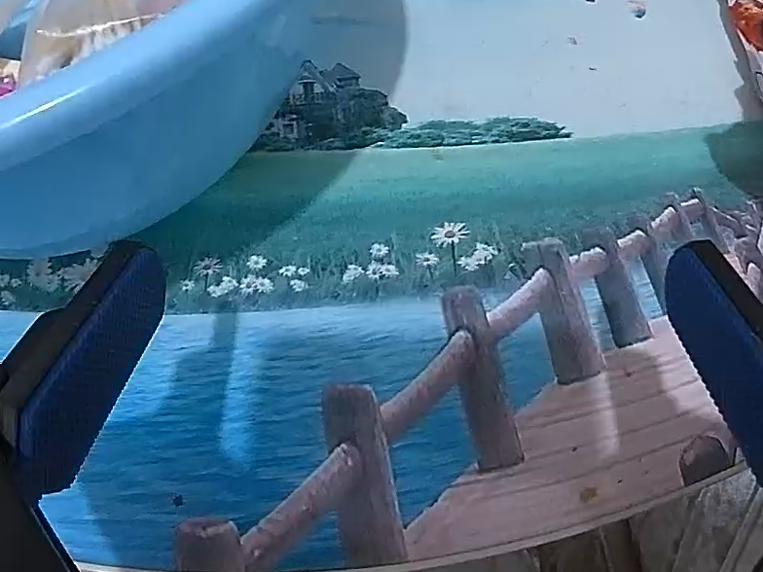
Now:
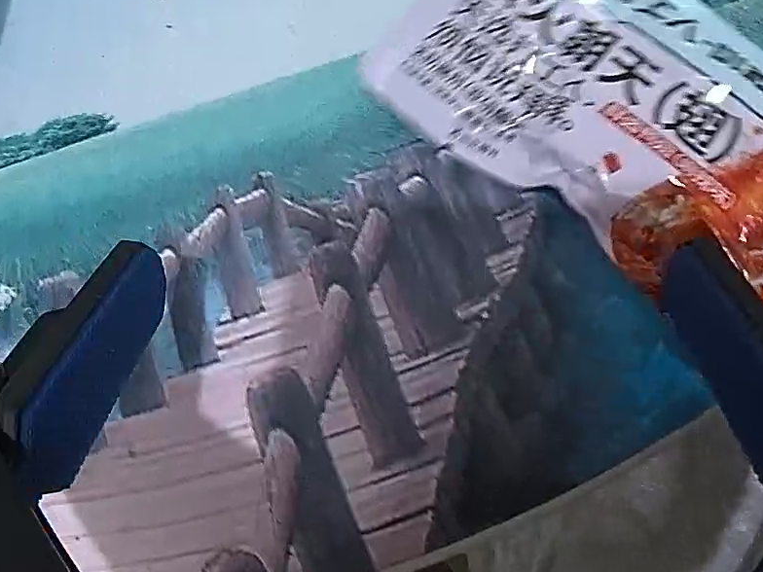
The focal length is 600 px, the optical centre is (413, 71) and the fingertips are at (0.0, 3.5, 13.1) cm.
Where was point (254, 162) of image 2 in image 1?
[691, 180]
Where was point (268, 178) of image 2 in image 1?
[698, 192]
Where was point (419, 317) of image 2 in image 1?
out of view
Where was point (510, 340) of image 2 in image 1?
out of view
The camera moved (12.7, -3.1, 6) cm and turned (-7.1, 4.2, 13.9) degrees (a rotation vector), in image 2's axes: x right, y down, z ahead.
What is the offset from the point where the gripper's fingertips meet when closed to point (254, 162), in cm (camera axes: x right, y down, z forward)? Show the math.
Match in image 1: (691, 180)
Lens distortion: too large to triangulate
Depth by eye ≈ 14.5 cm
Right of the camera ≈ -4.0 cm
Down from the camera ≈ 2.3 cm
Offset = (right, down, depth) - fingertips = (-4.0, 2.3, 14.5) - (0.0, 3.5, 13.1) = (-4.0, -1.2, 1.4) cm
Between the fingers? no
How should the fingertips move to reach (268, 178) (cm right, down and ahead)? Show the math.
Match in image 1: (698, 192)
Lens distortion: too large to triangulate
Depth by eye ≈ 14.2 cm
Right of the camera ≈ -3.6 cm
Down from the camera ≈ 2.6 cm
Offset = (right, down, depth) - fingertips = (-3.6, 2.6, 14.2) - (0.0, 3.5, 13.1) = (-3.6, -0.9, 1.1) cm
Between the fingers? maybe
